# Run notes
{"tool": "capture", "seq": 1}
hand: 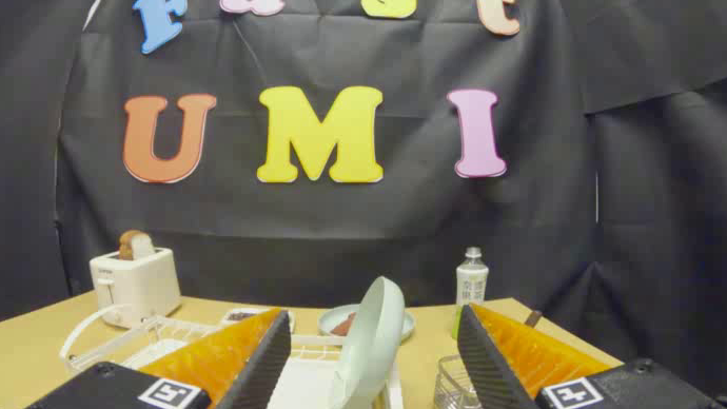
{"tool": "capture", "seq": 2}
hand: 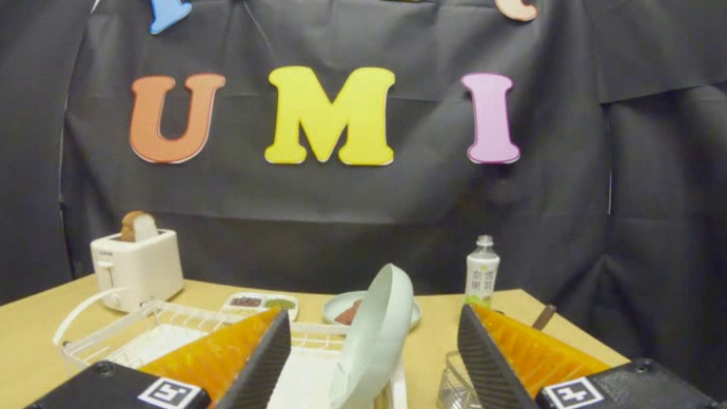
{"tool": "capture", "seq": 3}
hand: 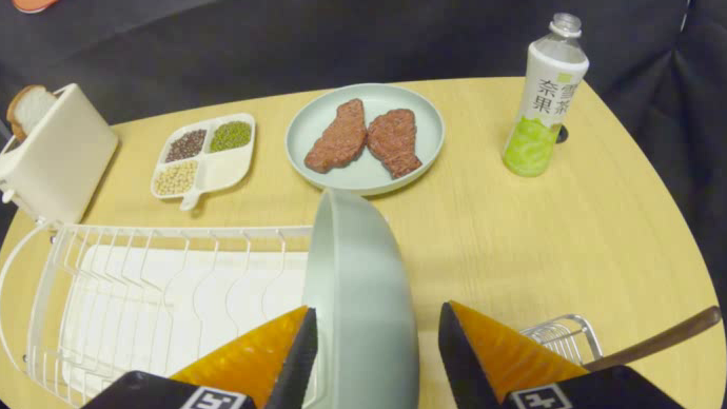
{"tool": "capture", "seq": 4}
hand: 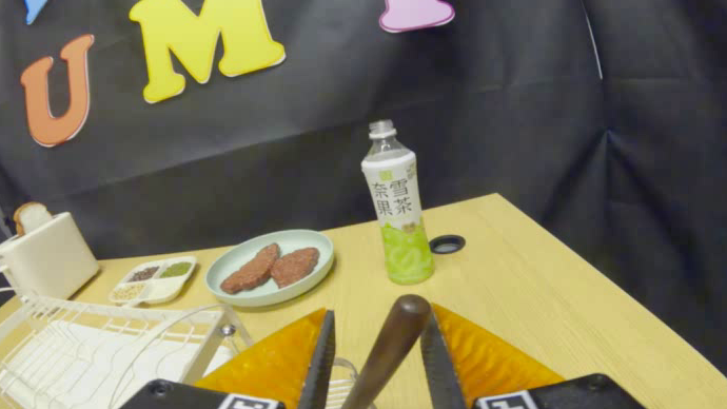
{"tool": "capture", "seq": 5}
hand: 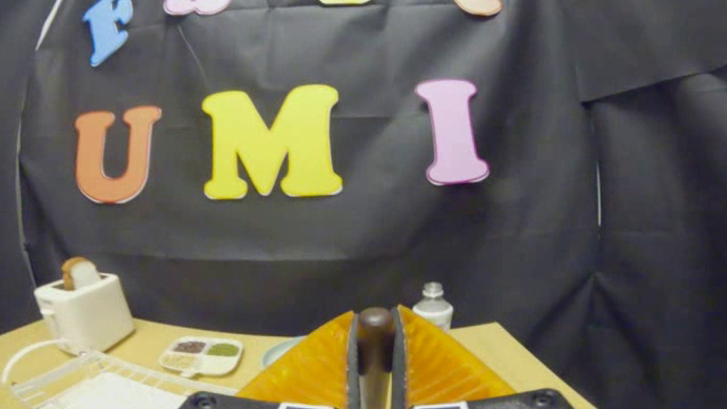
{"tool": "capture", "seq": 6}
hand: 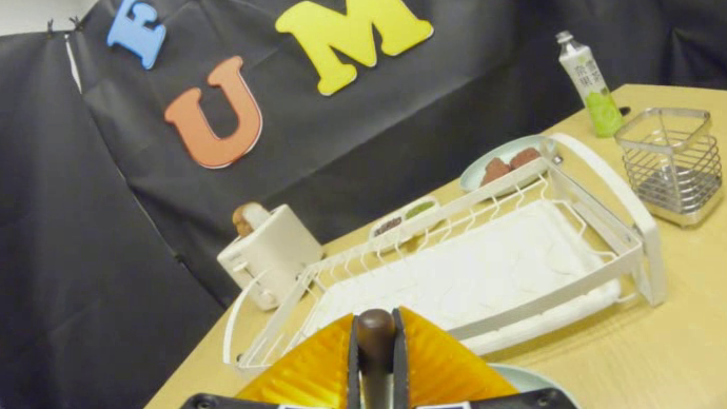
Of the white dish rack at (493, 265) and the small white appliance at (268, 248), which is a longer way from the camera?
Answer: The small white appliance
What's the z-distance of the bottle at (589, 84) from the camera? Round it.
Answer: Approximately 45cm
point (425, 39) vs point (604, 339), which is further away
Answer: Point (425, 39)
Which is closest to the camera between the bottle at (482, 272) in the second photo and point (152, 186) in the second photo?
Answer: The bottle at (482, 272) in the second photo
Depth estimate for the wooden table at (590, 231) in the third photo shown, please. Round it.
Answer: Approximately 33cm
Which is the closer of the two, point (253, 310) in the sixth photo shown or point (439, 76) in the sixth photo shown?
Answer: Point (253, 310) in the sixth photo shown
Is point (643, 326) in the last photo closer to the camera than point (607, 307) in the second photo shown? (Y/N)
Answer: Y
